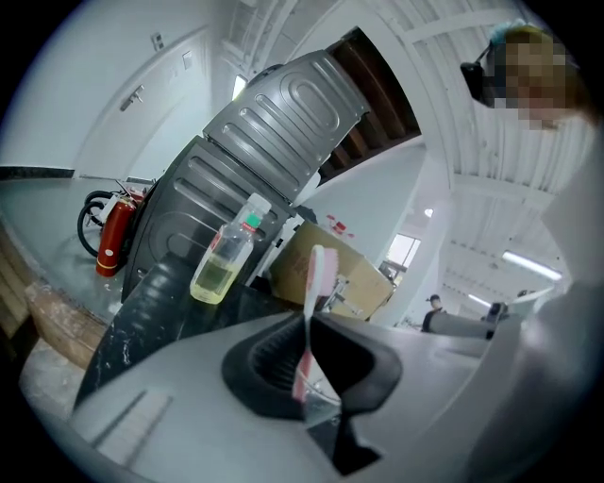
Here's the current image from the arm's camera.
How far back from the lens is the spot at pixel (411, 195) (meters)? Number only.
1.110
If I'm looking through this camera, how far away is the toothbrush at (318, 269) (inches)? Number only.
4.0
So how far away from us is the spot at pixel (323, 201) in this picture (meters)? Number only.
2.051
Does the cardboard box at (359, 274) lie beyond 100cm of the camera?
no
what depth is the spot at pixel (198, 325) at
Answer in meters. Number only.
0.162
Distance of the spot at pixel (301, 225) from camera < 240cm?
yes
